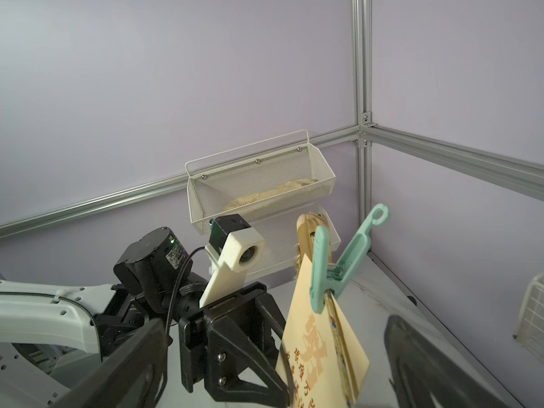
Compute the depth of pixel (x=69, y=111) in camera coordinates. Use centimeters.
47.9 centimeters
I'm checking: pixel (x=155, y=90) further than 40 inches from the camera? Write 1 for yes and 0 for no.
0
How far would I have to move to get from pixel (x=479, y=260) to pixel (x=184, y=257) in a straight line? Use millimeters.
509 millimeters
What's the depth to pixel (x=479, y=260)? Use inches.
16.6 inches
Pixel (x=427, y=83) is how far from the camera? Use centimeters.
42.6 centimeters
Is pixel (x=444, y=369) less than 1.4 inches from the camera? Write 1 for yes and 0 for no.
0
